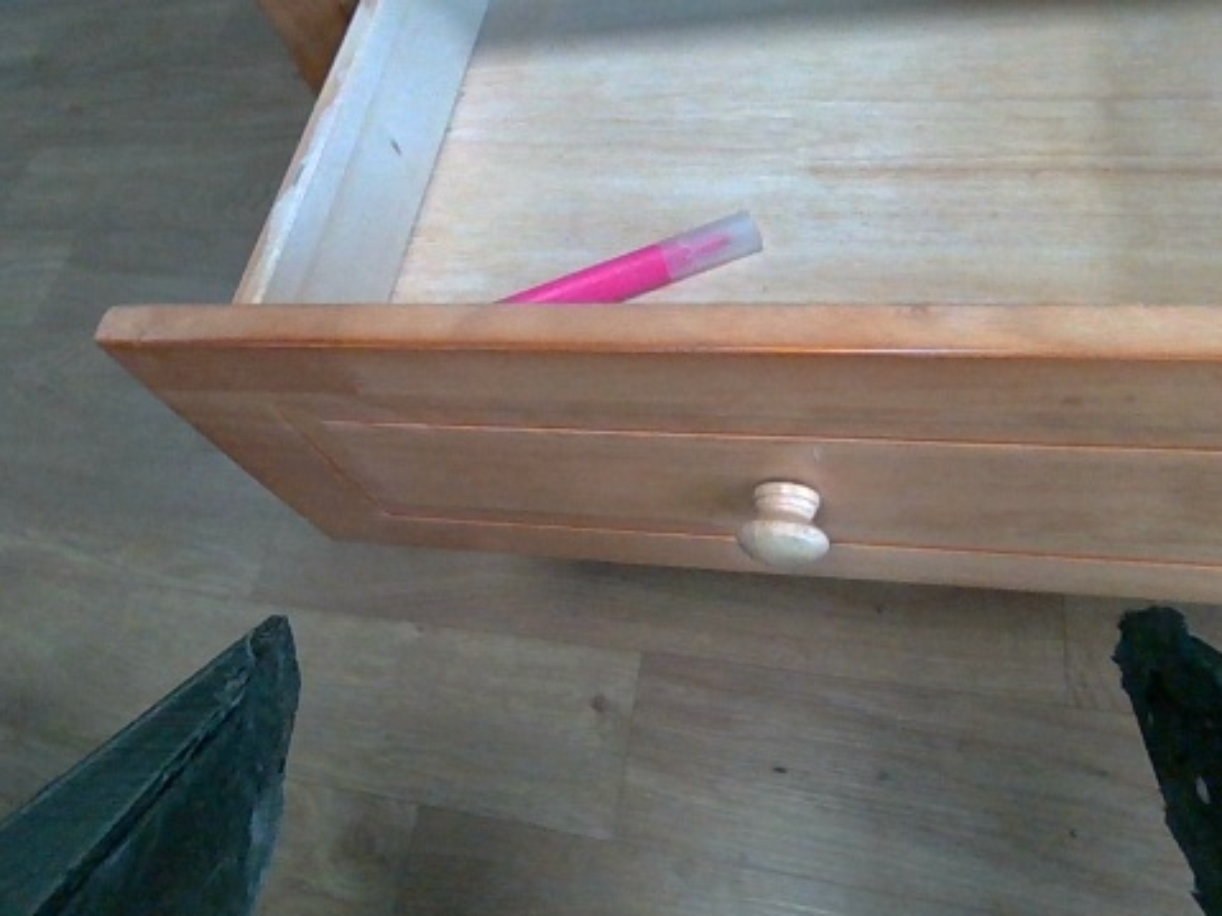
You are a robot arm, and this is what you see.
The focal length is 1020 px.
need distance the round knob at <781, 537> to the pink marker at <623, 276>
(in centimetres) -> I'd say 13.3 cm.
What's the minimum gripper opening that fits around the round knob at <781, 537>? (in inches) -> Approximately 0.8 in.
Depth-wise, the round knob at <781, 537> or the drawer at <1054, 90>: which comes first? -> The round knob is closer to the camera.
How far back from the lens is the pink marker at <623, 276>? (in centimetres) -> I'd estimate 36.7 cm.
